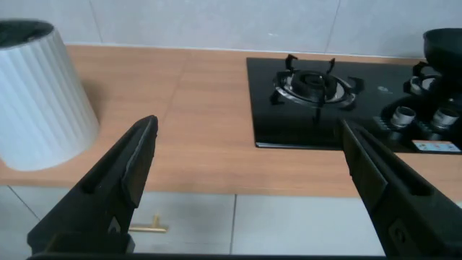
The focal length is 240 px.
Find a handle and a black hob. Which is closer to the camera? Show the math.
Handle: pixel (154, 228), depth ≈ 47.6 cm
Black hob: pixel (308, 93), depth ≈ 60.1 cm
Compare the depths: 47.6 < 60.1
Answer: handle
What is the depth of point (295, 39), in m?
0.823
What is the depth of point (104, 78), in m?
0.638
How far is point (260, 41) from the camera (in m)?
0.825
